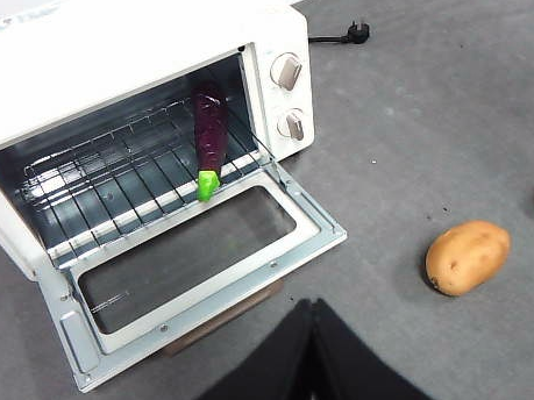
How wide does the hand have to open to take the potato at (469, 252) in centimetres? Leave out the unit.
5.9
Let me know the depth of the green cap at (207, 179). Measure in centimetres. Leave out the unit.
53.8
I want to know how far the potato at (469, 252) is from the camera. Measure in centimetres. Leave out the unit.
51.9
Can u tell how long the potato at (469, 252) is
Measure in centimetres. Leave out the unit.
9.0
